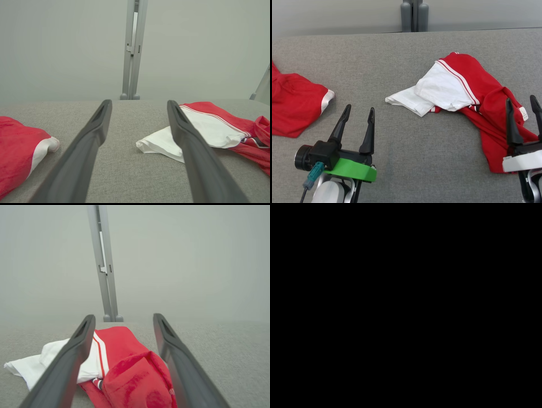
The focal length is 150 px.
Between the spot at (x=175, y=358) and the spot at (x=92, y=243), the nearer to the camera turns out to be the spot at (x=175, y=358).
The spot at (x=29, y=359) and the spot at (x=80, y=313) differ in depth, and the closer of them is the spot at (x=29, y=359).
The spot at (x=72, y=268) sits 68.2 centimetres from the camera.
The spot at (x=42, y=220) has a depth from the camera of 59.8 centimetres.
The range from the camera to the spot at (x=77, y=268) is 68.1 centimetres.
Going straight from the spot at (x=175, y=358) to the spot at (x=77, y=268) covers 70.7 centimetres.
The Euclidean distance from the spot at (x=80, y=313) to the spot at (x=29, y=359) measures 53.0 centimetres.
